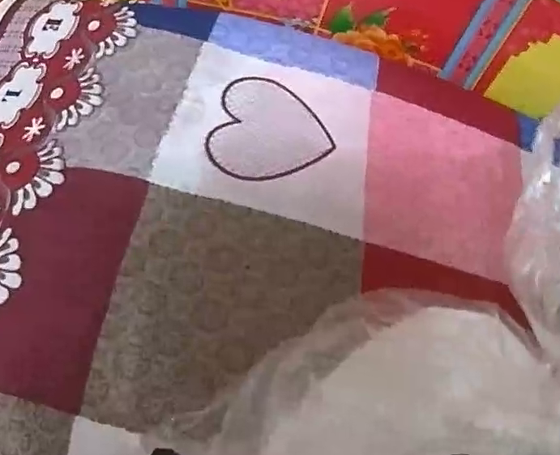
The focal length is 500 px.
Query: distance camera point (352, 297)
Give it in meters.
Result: Somewhere near 0.153 meters.
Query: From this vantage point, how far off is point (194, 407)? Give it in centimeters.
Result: Its depth is about 12.6 centimeters.
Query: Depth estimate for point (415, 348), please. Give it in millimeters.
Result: Looks like 139 millimeters.
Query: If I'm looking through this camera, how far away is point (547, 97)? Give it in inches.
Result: Maybe 8.9 inches.
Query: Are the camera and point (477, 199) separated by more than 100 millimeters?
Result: yes
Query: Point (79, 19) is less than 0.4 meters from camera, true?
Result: yes
